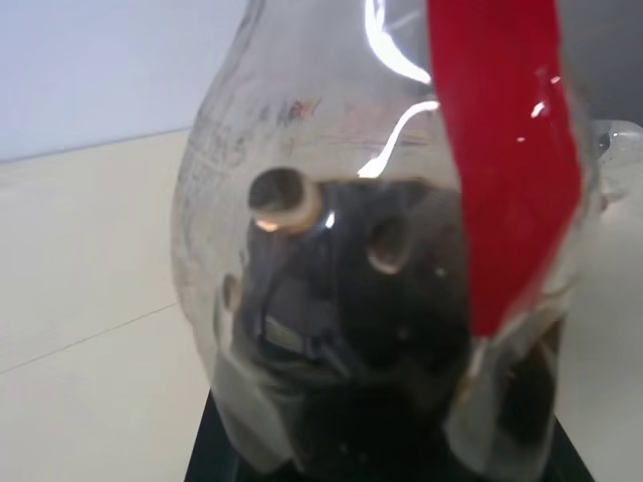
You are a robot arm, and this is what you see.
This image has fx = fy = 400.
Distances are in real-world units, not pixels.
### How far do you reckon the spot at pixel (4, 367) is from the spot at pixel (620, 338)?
approximately 36.0 centimeters

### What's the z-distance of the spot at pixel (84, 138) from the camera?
approximately 57.2 centimeters

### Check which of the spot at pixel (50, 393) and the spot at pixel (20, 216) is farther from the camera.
the spot at pixel (20, 216)

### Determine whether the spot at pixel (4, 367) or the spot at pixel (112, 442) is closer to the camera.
the spot at pixel (112, 442)

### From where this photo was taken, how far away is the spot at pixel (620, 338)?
approximately 23.4 centimeters

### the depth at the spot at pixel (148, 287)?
approximately 28.5 centimeters

